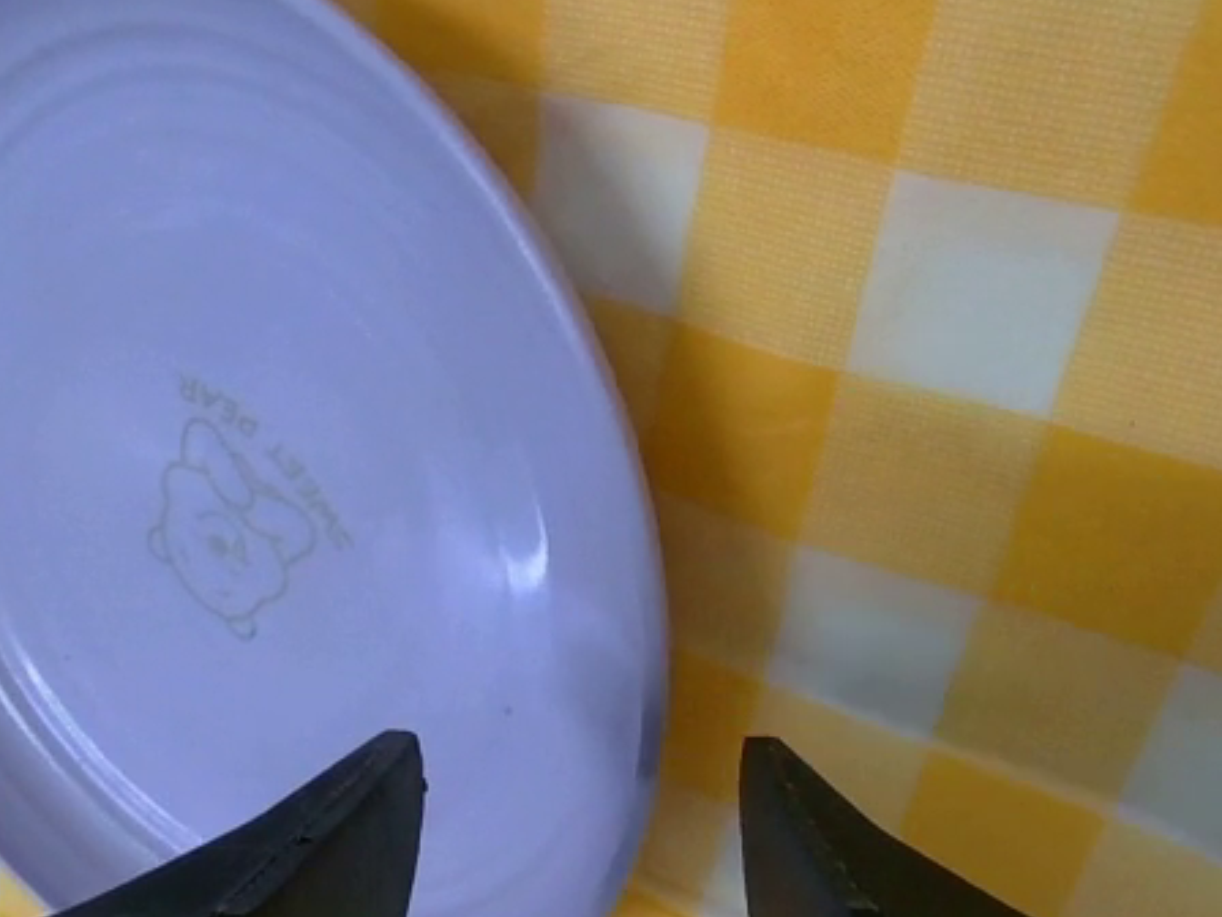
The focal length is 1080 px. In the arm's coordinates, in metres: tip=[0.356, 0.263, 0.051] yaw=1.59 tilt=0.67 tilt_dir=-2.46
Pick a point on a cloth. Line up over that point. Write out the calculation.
Cloth: at (1026, 307)
Going straight down, the gripper lands at: (619, 719)
Gap right in the image ≈ 0.048 m
Gap up in the image ≈ 0.060 m
Image right, in the arm's axes = (cos(yaw), sin(yaw)) = (cos(1.59), sin(1.59)) = (-0.019, 1.000)
Image up, in the arm's axes = (-sin(yaw), cos(yaw)) = (-1.000, -0.019)
Move = gap right × image right + gap up × image up = 0.048 × (-0.019, 1.000) + 0.060 × (-1.000, -0.019) = (-0.061, 0.047) m
Goal = tip + move = (0.356, 0.263) + (-0.061, 0.047) = (0.295, 0.310) m
Length of the move = √((-0.061)² + 0.047²) = 0.077 m
Lined up already (within 0.02 m)? 0.077 ≥ 0.02, so no
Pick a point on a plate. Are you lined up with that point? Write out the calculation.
Plate: at (203, 438)
Going straight down, the gripper lands at: (619, 719)
Gap right in the image ≈ -0.090 m
Gap up in the image ≈ 0.033 m
Image right, in the arm's axes = (cos(yaw), sin(yaw)) = (cos(1.59), sin(1.59)) = (-0.019, 1.000)
Image up, in the arm's axes = (-sin(yaw), cos(yaw)) = (-1.000, -0.019)
Move = gap right × image right + gap up × image up = -0.090 × (-0.019, 1.000) + 0.033 × (-1.000, -0.019) = (-0.031, -0.091) m
Goal = tip + move = (0.356, 0.263) + (-0.031, -0.091) = (0.325, 0.172) m
Length of the move = √((-0.031)² + (-0.091)²) = 0.096 m
Lined up (within 0.02 m)? 0.096 ≥ 0.02, so no
